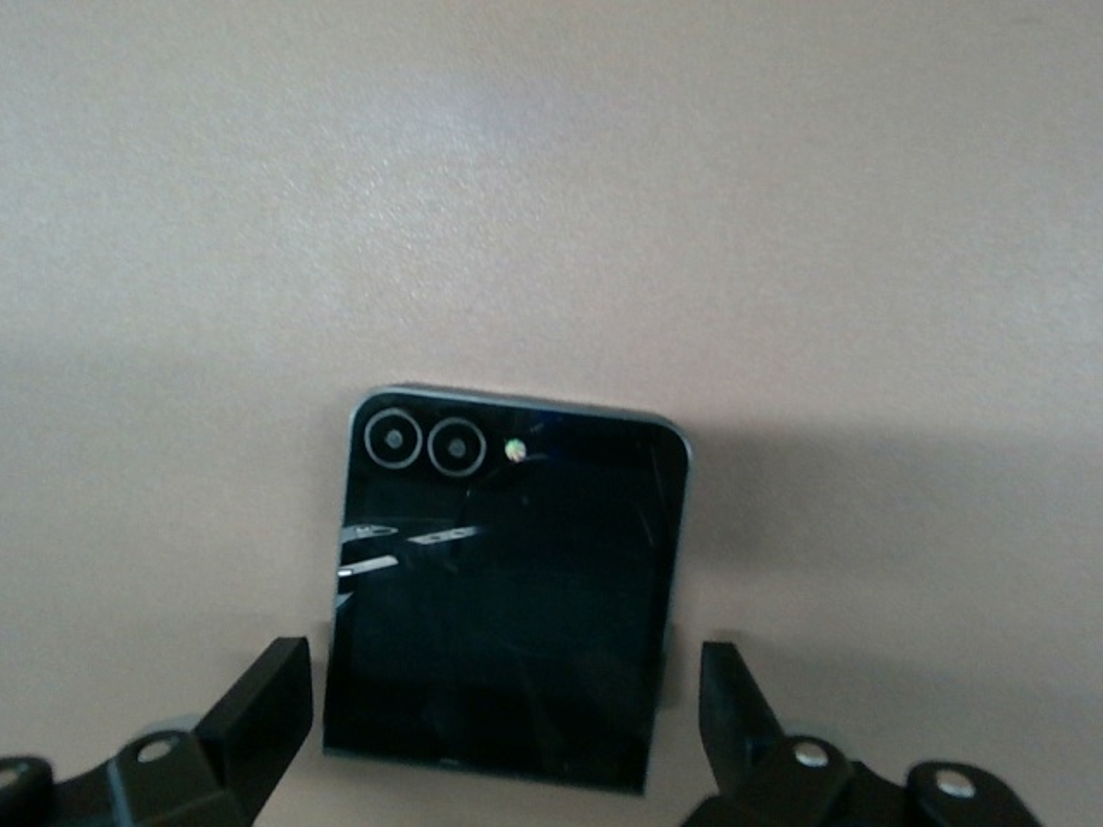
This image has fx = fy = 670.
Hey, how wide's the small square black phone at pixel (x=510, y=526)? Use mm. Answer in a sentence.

The physical width of the small square black phone at pixel (x=510, y=526) comes out to 73 mm.

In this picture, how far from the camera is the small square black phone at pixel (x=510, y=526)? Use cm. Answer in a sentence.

The z-distance from the camera to the small square black phone at pixel (x=510, y=526) is 14 cm.

